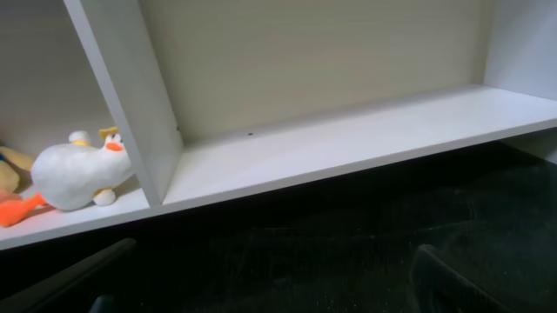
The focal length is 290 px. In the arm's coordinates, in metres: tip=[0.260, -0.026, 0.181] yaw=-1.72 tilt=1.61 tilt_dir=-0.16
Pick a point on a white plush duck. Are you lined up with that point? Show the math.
White plush duck: at (79, 175)
Where the gripper would land, going straight down: below the image
Error right in the image ≈ -0.231 m
Error up in the image ≈ 0.191 m
Image right, in the arm's axes = (cos(yaw), sin(yaw)) = (cos(-1.72), sin(-1.72)) = (-0.149, -0.989)
Image up, in the arm's axes = (-sin(yaw), cos(yaw)) = (0.989, -0.149)
Move = error right · image right + error up · image up = -0.231 · (-0.149, -0.989) + 0.191 · (0.989, -0.149) = (0.223, 0.200) m
Goal = tip + move = (0.260, -0.026) + (0.223, 0.200) = (0.483, 0.174) m
Distance to move = √(0.223² + 0.200²) = 0.300 m
Lined up (within 0.02 m)? 0.300 ≥ 0.02, so no
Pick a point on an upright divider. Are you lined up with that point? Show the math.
Upright divider: at (131, 96)
Where the gripper would land, going straight down: below the image
Error right in the image ≈ -0.149 m
Error up in the image ≈ 0.211 m
Image right, in the arm's axes = (cos(yaw), sin(yaw)) = (cos(-1.72), sin(-1.72)) = (-0.149, -0.989)
Image up, in the arm's axes = (-sin(yaw), cos(yaw)) = (0.989, -0.149)
Move = error right · image right + error up · image up = -0.149 · (-0.149, -0.989) + 0.211 · (0.989, -0.149) = (0.231, 0.116) m
Goal = tip + move = (0.260, -0.026) + (0.231, 0.116) = (0.491, 0.090) m
Distance to move = √(0.231² + 0.116²) = 0.258 m
Lined up (within 0.02 m)? 0.258 ≥ 0.02, so no
